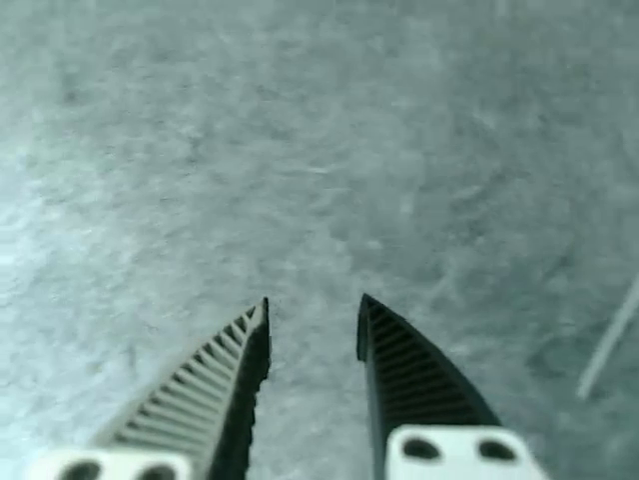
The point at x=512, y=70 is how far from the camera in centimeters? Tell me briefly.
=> Around 20.0 cm.
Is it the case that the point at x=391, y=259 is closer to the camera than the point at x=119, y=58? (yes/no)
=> yes
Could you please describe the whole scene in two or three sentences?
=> The view looks towards a mottled grey surface with a slight blue-green tint, brighter on the left and darker on the right. Two dark, ridged gripper fingers with white mounts reach in from the bottom edge. A thin, pale, straight strip or line is partly visible at the right edge.
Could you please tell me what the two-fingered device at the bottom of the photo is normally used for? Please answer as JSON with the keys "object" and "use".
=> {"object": "gripper", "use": "grasping and holding objects"}
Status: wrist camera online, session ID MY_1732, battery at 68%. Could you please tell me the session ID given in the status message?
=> MY_1732
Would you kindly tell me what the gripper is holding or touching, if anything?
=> The gripper doesn't appear to be holding anything, as the gap between its fingers is empty.
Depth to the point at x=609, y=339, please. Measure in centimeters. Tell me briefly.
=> Close to 17.9 cm.
